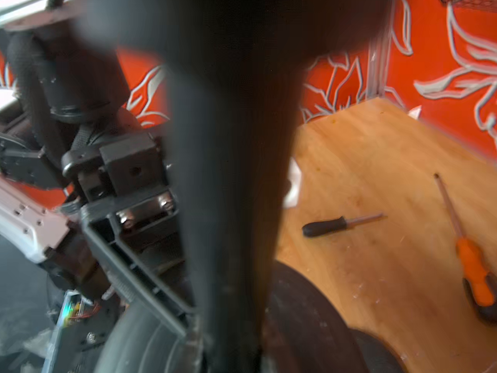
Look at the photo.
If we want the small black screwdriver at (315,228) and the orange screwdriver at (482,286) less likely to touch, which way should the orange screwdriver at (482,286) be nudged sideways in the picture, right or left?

right

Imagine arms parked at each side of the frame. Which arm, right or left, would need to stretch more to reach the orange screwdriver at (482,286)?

left

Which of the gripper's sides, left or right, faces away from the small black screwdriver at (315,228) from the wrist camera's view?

left

